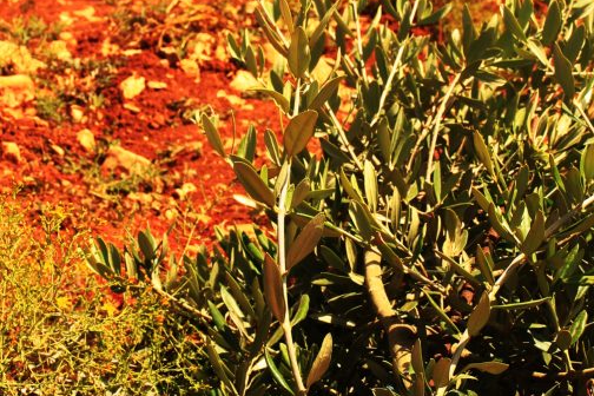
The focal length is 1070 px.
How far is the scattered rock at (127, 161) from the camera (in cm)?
377.0
